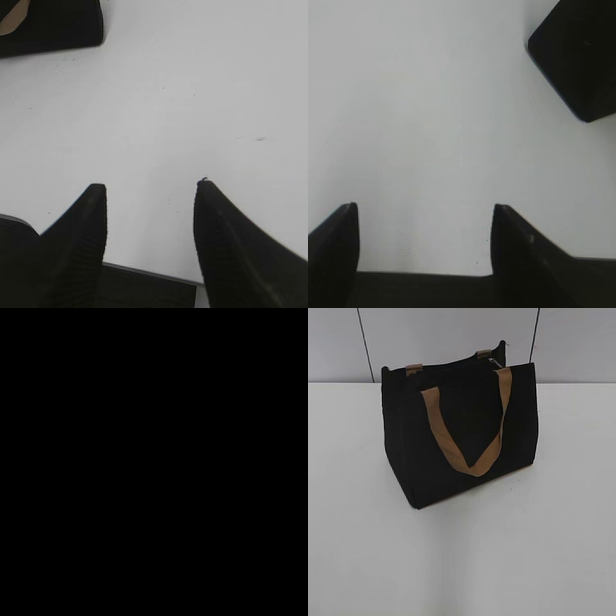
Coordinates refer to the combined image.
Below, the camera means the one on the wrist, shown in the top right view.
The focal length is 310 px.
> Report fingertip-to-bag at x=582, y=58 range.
354 mm
